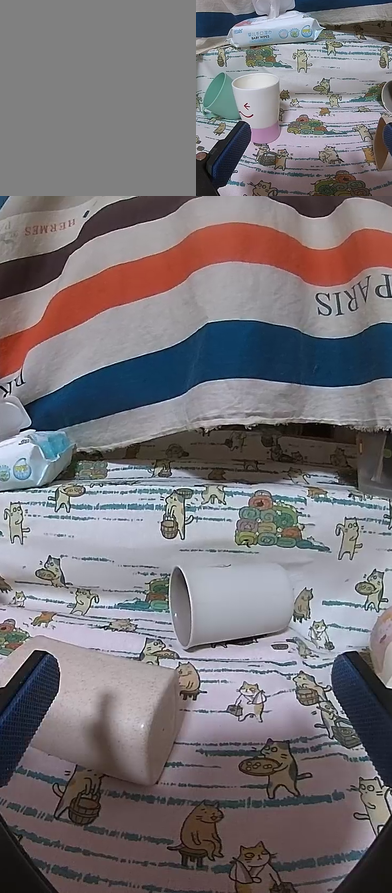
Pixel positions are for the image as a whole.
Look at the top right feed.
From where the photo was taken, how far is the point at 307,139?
26.9 centimetres

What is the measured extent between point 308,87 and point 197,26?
0.316 metres

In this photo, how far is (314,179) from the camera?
191mm

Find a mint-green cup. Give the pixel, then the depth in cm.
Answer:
(218, 97), 28.2 cm

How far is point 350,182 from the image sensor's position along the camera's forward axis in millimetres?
176

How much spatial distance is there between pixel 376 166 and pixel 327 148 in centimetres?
8.5

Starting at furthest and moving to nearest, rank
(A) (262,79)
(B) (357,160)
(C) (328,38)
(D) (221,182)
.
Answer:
1. (C) (328,38)
2. (A) (262,79)
3. (B) (357,160)
4. (D) (221,182)

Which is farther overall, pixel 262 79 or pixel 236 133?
pixel 262 79

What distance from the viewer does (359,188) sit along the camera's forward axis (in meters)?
0.165

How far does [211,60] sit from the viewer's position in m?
0.352

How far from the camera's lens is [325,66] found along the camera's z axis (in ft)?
1.089

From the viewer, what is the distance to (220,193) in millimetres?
164

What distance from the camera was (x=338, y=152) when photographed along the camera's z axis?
0.233 meters

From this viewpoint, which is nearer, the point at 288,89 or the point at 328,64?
the point at 328,64

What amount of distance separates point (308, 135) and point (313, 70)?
142 millimetres

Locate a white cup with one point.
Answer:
(257, 106)

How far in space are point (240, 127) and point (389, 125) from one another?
4.02 inches

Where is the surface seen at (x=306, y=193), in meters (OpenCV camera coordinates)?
(0.011, 0.120, 0.170)

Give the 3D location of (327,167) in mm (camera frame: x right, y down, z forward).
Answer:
(45, 101, 207)
